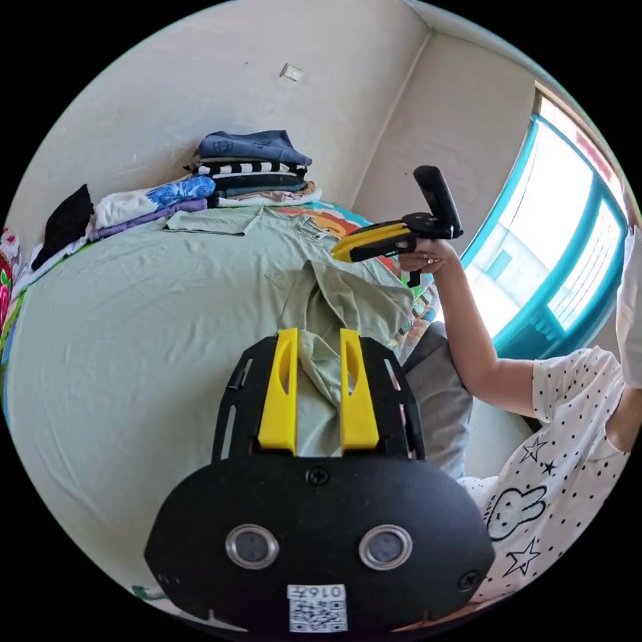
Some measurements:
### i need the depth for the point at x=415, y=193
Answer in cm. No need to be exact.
Around 131 cm.

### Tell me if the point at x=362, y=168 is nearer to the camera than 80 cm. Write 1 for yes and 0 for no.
0

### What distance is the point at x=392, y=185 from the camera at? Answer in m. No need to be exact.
Estimated at 1.37 m.

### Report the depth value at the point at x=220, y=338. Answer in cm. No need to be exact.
It's roughly 24 cm from the lens.

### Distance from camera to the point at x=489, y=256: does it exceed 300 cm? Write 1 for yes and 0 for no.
0

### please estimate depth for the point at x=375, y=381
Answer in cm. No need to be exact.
It's about 8 cm away.

